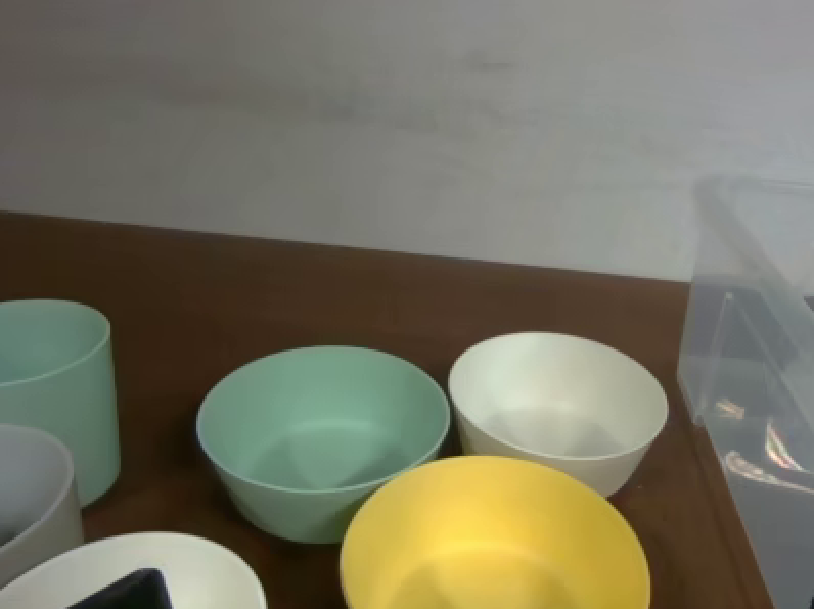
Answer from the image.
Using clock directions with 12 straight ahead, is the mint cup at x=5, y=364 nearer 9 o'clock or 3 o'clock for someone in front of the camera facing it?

3 o'clock

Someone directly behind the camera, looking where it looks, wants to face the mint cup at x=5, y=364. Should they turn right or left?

left

